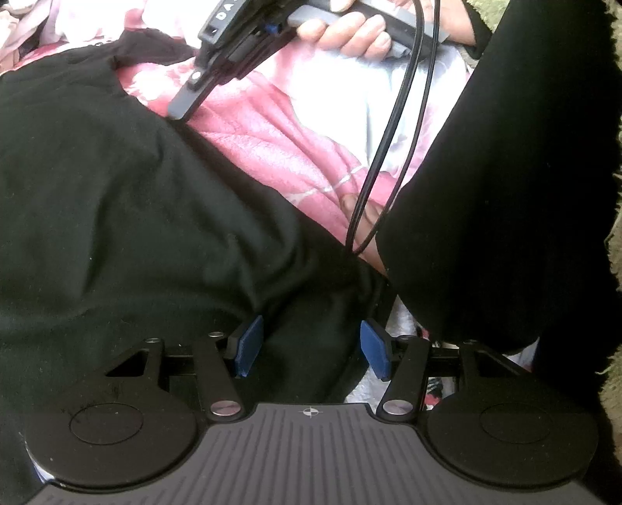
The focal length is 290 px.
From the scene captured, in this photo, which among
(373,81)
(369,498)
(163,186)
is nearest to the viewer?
(369,498)

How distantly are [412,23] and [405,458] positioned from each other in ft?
0.781

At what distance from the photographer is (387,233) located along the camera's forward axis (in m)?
0.226

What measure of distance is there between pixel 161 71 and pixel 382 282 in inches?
12.19

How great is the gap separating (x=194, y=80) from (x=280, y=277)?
14.5 centimetres

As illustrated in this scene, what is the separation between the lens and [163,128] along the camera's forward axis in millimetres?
183

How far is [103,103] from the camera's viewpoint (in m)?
0.178

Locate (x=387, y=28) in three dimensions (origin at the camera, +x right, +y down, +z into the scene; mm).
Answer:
(54, -162, 156)

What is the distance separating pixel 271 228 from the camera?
0.188 meters

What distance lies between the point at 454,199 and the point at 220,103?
0.221 m

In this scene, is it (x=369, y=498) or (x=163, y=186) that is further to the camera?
(x=163, y=186)

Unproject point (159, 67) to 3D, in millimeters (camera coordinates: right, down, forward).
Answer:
(-167, -207, 238)

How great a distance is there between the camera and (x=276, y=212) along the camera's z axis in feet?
0.648

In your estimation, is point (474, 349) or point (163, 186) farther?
point (163, 186)

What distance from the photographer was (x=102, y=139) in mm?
161

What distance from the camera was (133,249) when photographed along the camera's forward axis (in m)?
0.138

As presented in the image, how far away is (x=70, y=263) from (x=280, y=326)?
0.129 metres

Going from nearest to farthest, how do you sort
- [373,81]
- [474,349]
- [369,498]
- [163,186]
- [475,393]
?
1. [369,498]
2. [475,393]
3. [474,349]
4. [163,186]
5. [373,81]

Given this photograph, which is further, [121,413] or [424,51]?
[424,51]

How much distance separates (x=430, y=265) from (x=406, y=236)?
2.9cm

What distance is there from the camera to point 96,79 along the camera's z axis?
0.191 m

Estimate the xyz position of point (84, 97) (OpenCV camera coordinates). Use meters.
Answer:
(-0.210, -0.146, 0.177)

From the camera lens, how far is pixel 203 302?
14.9cm
